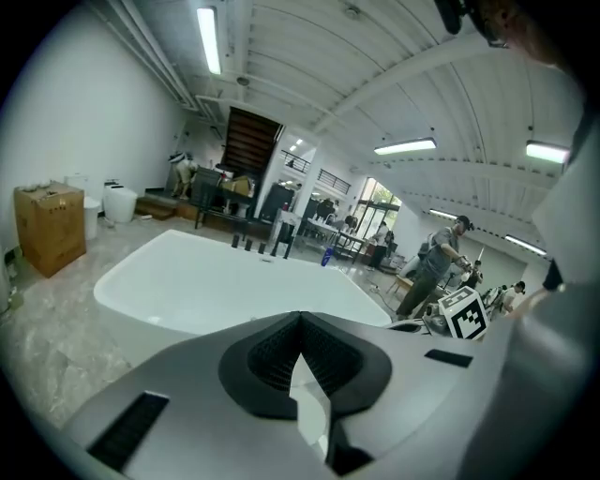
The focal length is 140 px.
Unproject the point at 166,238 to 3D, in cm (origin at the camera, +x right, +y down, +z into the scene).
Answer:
(-86.9, -1.4, 73.3)

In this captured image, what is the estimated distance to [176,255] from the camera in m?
0.711

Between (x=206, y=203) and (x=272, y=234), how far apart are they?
1597 mm

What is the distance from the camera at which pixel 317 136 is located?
296.4cm

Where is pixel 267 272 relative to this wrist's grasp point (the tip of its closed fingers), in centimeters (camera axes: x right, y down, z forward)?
(-22.8, 17.0, 86.6)

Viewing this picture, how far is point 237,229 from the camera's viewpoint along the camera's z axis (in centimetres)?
314.8

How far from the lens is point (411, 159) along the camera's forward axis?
2518mm

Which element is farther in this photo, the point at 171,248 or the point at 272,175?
the point at 272,175

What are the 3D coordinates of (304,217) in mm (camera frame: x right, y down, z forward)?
(143, -612, 3772)

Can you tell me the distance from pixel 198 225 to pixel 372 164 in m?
4.856

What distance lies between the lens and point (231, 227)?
10.069ft

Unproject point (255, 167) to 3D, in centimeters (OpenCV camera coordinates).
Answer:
(-148.7, -252.2, 444.7)

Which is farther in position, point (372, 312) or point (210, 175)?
point (210, 175)

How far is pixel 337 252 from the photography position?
14.003 feet

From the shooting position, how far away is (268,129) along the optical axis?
3.182 metres

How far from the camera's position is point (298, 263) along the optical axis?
1.173m

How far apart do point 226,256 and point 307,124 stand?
11.496 feet

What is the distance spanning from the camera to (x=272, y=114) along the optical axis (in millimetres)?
2517

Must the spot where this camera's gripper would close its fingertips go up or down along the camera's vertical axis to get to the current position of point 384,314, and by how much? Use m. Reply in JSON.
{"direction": "down", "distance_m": 0.448}

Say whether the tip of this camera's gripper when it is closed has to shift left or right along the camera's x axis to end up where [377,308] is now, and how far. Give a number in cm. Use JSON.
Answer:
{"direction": "right", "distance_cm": 53.7}

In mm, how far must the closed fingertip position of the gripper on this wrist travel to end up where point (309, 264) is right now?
1138

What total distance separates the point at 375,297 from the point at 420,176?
10.872ft

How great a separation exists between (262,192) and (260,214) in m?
0.539

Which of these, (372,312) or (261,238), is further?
(261,238)

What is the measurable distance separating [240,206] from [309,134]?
2405 millimetres
